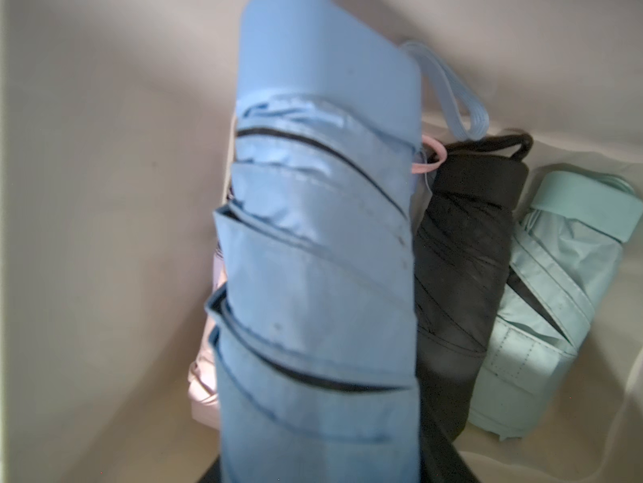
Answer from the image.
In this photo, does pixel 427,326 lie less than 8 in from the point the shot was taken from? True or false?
True
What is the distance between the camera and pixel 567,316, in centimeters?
15.0
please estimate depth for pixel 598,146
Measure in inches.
5.2
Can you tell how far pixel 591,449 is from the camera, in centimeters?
15.6
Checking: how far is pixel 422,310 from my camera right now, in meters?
0.159
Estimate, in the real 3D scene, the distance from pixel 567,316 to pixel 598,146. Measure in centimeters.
8.9
